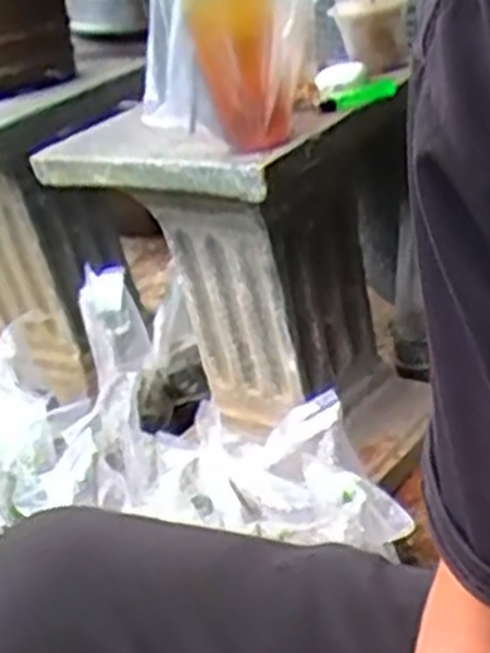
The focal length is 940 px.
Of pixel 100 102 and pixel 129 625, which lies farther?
pixel 100 102

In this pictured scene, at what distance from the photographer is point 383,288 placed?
1.29 m

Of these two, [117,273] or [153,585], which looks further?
[117,273]

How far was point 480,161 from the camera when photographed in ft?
0.79

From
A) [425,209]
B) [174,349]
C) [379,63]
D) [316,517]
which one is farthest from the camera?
[174,349]

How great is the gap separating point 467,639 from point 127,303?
884 mm

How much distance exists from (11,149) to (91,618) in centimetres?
96.1

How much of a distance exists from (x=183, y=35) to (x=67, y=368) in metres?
0.69

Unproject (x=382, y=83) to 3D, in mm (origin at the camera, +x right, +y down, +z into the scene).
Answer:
(139, -246, 950)

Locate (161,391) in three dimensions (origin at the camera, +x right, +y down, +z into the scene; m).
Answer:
(-0.110, 0.087, 1.257)

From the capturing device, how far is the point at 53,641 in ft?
1.27

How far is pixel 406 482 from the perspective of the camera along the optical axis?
3.550 ft

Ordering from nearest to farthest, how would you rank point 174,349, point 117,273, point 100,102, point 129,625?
1. point 129,625
2. point 117,273
3. point 174,349
4. point 100,102

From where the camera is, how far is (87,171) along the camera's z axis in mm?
983

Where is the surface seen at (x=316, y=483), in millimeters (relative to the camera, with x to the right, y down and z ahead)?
(62, 136, 802)

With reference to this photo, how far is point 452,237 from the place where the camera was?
25.1 centimetres

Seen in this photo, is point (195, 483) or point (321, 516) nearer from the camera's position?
point (321, 516)

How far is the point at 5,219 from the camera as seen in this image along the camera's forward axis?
141.2cm

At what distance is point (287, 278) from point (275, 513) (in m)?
0.29

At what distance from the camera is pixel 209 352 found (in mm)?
1138

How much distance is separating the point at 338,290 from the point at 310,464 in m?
0.31

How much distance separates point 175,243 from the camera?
3.469 feet

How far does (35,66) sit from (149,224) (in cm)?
59.6
